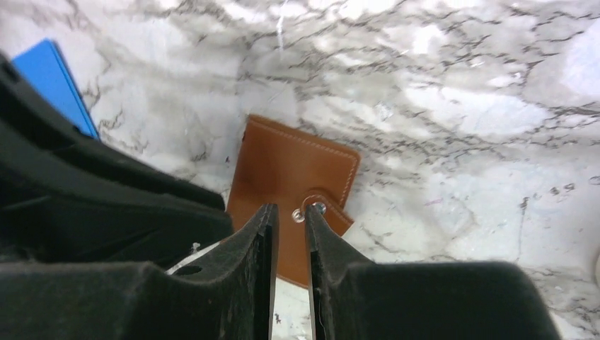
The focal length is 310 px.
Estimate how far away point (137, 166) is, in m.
0.147
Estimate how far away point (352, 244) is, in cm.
21.5
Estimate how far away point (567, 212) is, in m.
0.174
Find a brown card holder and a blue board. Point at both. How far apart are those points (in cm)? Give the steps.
Brown card holder: pixel (296, 168), depth ≈ 19.9 cm
Blue board: pixel (40, 65), depth ≈ 24.6 cm
Difference across the image ≈ 22.5 cm
Depth difference = 24.6 - 19.9 = 4.7 cm
Straight-line distance = √(difference across the image² + depth difference²) = √(22.5² + 4.7²) = 23.0 cm
